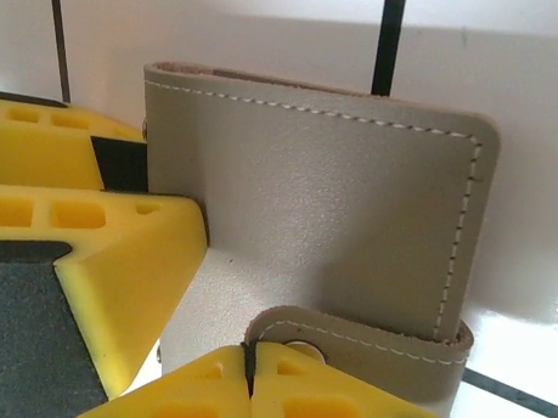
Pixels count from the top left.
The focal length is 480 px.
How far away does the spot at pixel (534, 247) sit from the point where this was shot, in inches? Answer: It's 4 in away.
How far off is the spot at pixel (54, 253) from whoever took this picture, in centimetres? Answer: It's about 7 cm away.
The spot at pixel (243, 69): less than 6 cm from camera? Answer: no
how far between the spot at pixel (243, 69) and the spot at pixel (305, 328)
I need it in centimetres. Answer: Close to 6 cm.
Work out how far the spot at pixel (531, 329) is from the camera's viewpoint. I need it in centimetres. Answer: That's 10 cm.
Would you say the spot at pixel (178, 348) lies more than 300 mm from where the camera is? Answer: no
